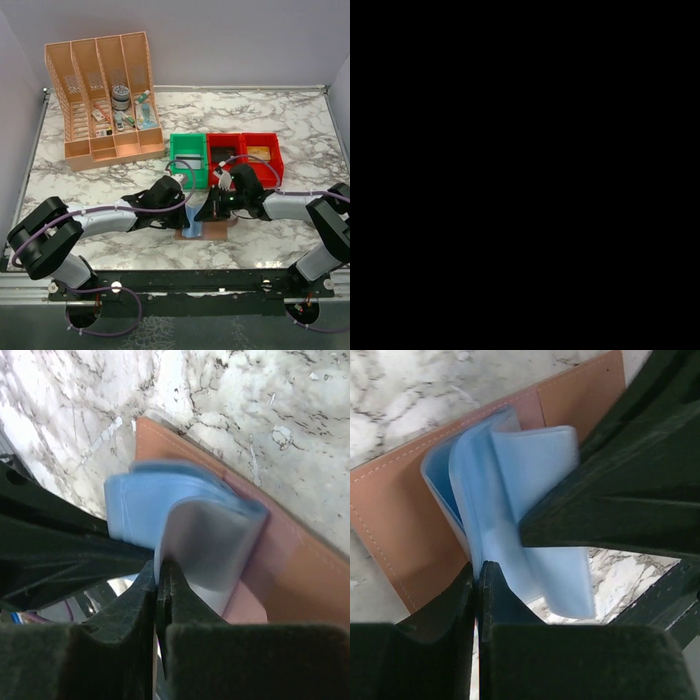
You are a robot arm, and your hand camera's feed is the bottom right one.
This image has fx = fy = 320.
the blue leaf at (526, 467) left or right of hand = right
the brown cover at (395, 517) L/R = left
depth to the blue leaf at (526, 467) (metres) = 0.123
